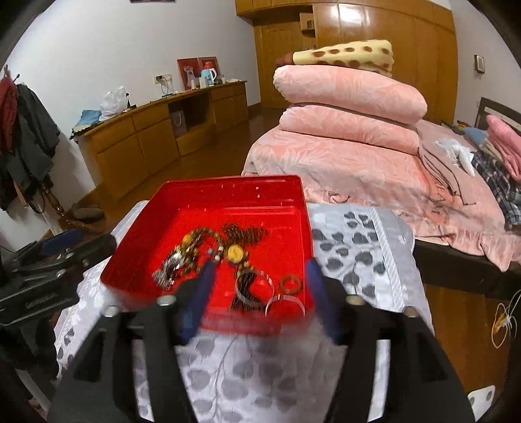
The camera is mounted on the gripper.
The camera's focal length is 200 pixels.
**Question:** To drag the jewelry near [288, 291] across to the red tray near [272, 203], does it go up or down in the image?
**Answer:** Up.

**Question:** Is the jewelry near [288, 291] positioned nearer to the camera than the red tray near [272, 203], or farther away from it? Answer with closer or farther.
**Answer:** Closer.

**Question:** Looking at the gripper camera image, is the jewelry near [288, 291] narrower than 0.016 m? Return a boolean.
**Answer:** False

